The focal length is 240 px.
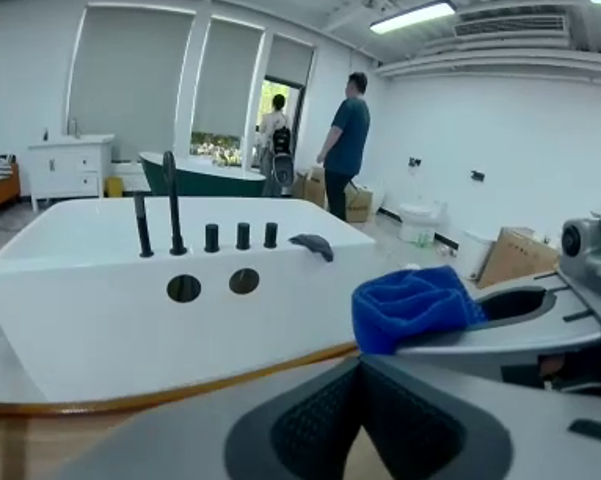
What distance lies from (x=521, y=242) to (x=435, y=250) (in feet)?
4.191

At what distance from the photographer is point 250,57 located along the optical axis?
311.5 centimetres

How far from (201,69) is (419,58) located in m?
3.147

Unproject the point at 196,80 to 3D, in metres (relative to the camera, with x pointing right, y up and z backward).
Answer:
(-1.527, 2.170, -2.966)

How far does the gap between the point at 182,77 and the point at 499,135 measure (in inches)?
169.57

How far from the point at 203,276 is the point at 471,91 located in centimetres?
387.7

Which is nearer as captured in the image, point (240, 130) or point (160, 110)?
point (160, 110)

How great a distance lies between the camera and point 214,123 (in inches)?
133.74

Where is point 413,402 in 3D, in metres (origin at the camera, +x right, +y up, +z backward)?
(0.036, -0.056, -0.066)

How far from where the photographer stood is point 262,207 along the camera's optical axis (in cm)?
132.2

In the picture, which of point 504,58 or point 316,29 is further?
point 316,29

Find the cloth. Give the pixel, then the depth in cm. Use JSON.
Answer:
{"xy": [408, 303], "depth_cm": 11.5}

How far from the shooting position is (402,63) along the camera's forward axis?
119.71 inches

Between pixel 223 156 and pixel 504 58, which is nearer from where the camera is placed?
pixel 504 58

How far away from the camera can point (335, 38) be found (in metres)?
3.119

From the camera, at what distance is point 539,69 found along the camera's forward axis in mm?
1542

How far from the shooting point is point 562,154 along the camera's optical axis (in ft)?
5.131

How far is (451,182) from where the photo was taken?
2.964 meters
